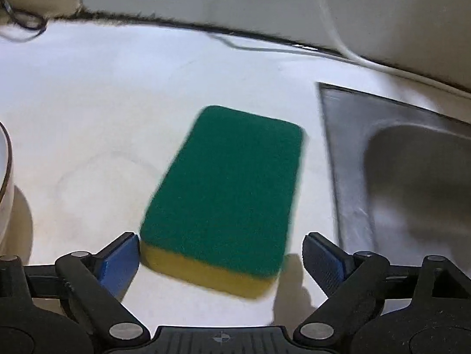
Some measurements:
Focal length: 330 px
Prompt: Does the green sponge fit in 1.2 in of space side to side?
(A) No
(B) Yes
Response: A

